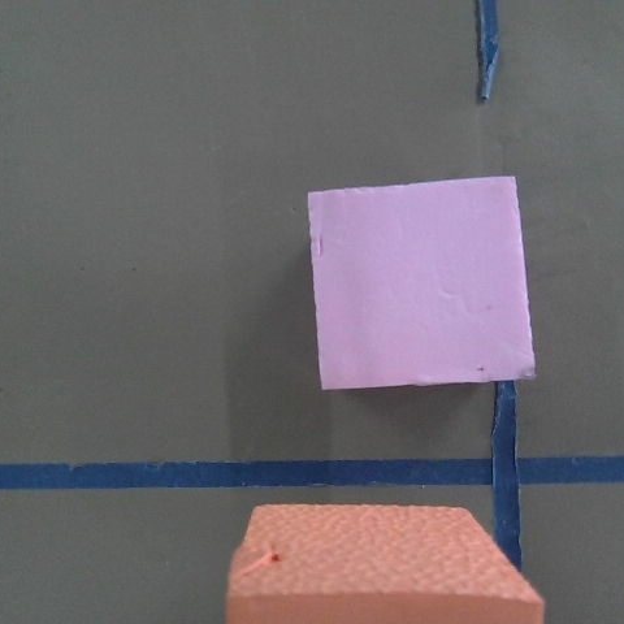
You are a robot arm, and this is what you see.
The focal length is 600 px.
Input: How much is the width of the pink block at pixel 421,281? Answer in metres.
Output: Somewhere near 0.062 m.
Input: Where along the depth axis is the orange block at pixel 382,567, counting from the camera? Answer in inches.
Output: 4.1 in or so.
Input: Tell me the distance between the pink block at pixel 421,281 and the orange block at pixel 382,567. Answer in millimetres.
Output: Straight line: 93 mm.
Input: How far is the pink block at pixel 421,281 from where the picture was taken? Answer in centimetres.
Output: Close to 17.8 cm.
